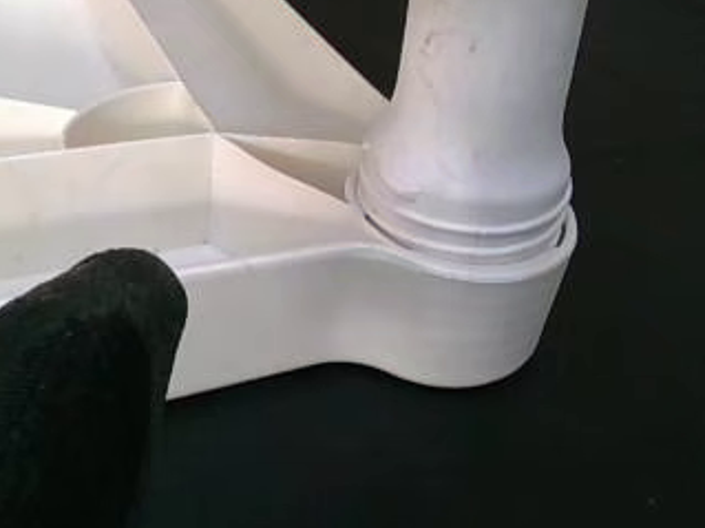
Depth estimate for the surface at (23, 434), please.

7.0 cm

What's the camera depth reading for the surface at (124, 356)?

8.4 cm

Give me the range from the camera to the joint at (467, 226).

19.6 cm

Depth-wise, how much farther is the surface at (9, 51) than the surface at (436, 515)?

13.0 cm

